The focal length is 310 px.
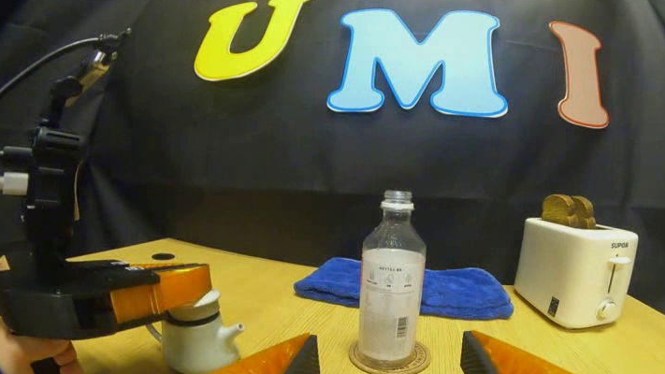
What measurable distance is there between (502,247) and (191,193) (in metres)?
0.70

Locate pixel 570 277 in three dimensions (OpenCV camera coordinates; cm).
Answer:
(29.1, 12.5, 26.5)

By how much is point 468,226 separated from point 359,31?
0.51m

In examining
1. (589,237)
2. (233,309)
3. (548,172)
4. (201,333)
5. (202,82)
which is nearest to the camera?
(201,333)

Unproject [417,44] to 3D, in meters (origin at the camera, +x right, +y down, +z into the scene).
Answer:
(0.154, -0.330, 0.515)

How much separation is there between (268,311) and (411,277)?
0.24 metres

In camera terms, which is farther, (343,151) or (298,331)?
(343,151)

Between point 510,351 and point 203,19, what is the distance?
1010 mm

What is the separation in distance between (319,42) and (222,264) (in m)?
0.56

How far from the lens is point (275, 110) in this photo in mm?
597

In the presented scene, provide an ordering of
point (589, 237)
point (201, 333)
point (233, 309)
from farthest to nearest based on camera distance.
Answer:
point (233, 309), point (589, 237), point (201, 333)

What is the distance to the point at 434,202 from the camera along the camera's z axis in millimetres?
501

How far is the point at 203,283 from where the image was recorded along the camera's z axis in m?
0.21

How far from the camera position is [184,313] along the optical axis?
192 mm

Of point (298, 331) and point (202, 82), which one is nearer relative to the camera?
point (298, 331)

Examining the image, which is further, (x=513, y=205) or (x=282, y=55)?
(x=282, y=55)

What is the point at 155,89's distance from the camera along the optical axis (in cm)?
69.6

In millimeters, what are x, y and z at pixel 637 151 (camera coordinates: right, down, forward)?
(629, -112, 370)

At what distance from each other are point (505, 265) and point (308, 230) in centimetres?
39.3

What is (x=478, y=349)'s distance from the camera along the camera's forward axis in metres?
0.10

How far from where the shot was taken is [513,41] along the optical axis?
46.1 cm

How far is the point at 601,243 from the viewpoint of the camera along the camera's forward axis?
0.774 feet

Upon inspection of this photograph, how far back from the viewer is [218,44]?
0.66m
